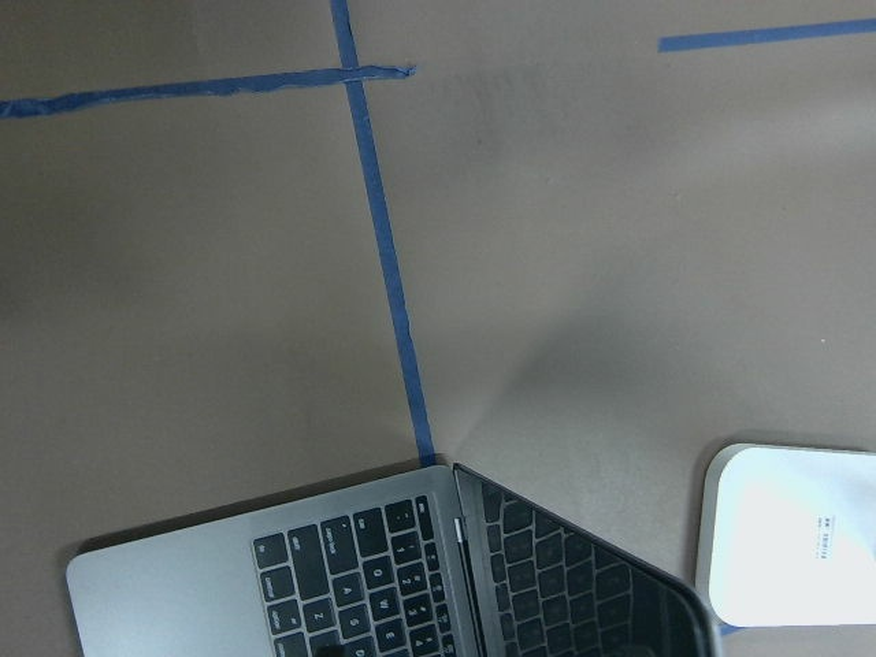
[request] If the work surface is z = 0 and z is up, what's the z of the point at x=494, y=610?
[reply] around 1.4 in
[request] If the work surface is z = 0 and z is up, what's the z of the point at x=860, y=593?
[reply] around 0.6 in
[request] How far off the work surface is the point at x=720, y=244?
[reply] around 0.0 in
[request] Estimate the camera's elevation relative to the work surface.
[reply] around 14.6 in
